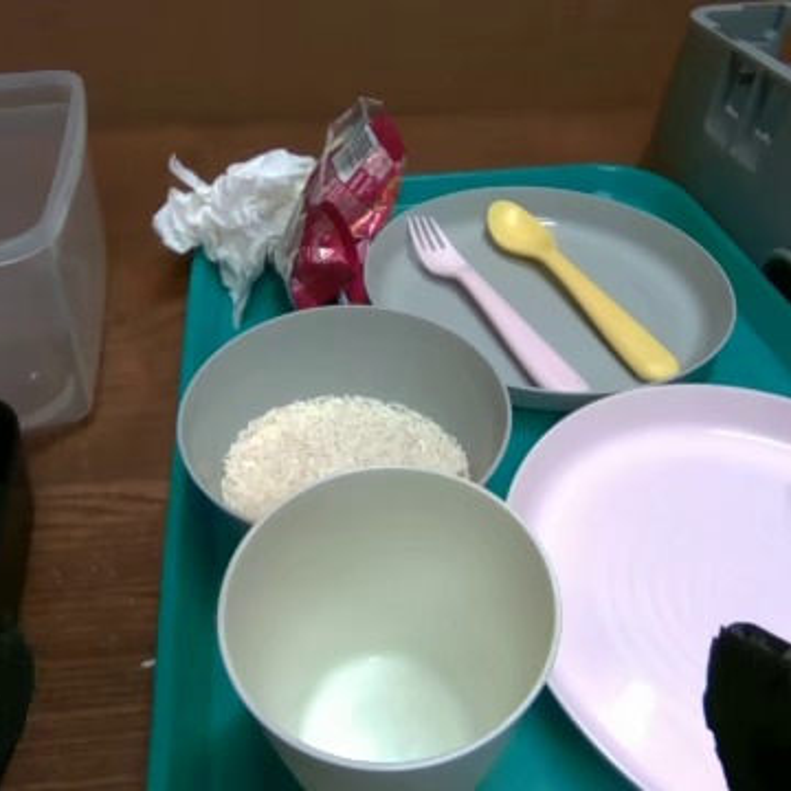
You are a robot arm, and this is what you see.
1. Fingertips: closer than 38 centimeters to the plate at <673, 484>? (yes/no)
Yes
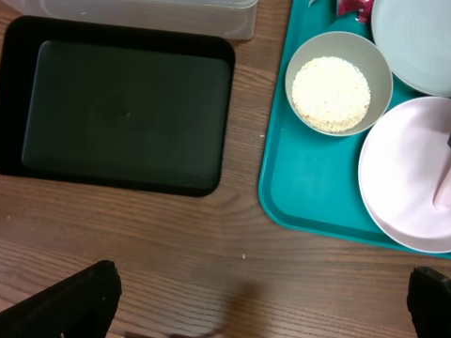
2. Fingertips: closer than 14 centimeters to the white plate at <407, 155>? (yes/no)
No
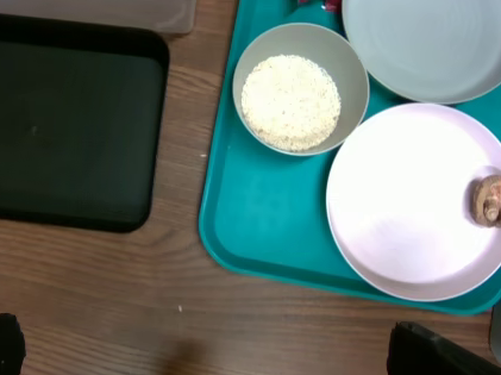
3. Fingertips: closer than 30 centimeters to the white plate at <415, 154>? (yes/no)
No
